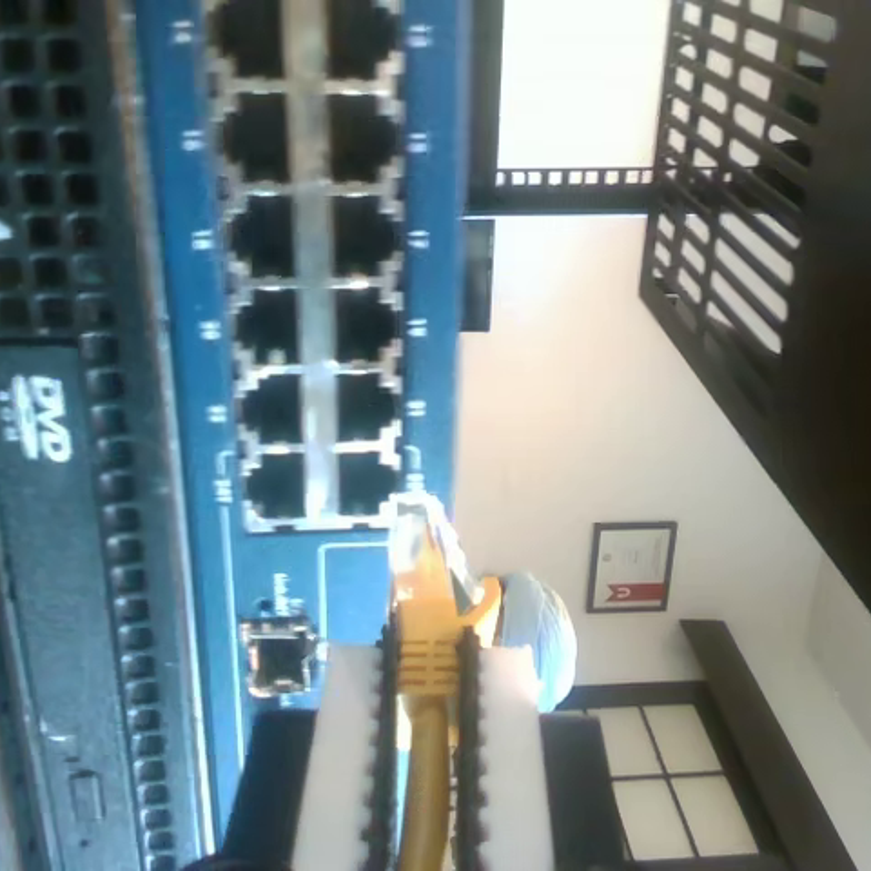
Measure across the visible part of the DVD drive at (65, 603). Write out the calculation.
True size ≈ 1.6 cm
Edge pixels: (6, 611), (109, 598)
Size in the image = √((109 − 6)² + (611 − 598)²) = 104 px
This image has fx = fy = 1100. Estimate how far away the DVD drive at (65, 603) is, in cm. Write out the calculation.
Distance = focal length × true size ÷ size in the image = 1100 × 1.6 ÷ 104 = 16.9 cm
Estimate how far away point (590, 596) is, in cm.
430.3
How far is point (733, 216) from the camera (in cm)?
47.9
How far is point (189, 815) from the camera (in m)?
0.203
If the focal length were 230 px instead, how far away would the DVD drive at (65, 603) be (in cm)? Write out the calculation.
Distance = focal length × true size ÷ size in the image = 230 × 1.6 ÷ 104 = 3.5 cm
